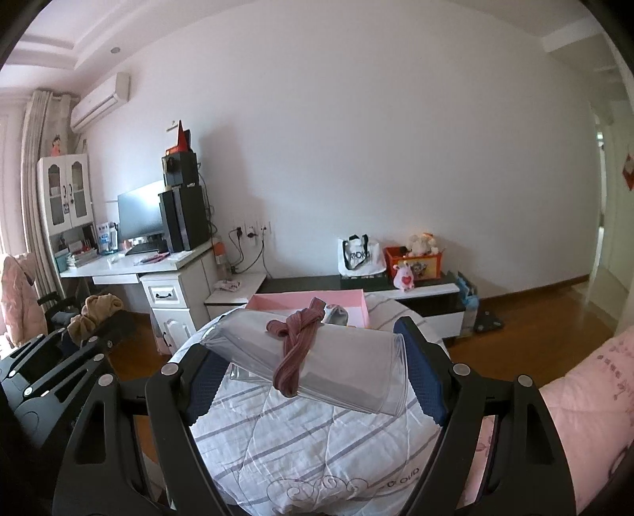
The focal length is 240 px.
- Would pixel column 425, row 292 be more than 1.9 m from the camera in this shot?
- no
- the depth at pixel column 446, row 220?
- approx. 154.0 cm
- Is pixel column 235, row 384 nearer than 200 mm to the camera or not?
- no
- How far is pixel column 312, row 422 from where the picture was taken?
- approx. 30.0 cm
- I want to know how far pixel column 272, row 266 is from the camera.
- approx. 170.0 cm
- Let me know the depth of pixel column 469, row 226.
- approx. 153.6 cm
